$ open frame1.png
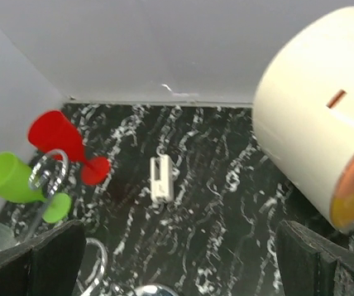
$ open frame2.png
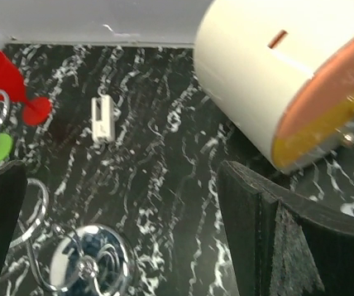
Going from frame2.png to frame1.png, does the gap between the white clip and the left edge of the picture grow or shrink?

grow

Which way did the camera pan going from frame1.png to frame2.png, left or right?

right

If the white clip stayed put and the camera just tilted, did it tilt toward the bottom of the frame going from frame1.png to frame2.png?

yes

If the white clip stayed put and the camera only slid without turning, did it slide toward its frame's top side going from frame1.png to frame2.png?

no

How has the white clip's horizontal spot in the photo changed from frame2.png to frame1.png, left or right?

right

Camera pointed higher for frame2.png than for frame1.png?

no

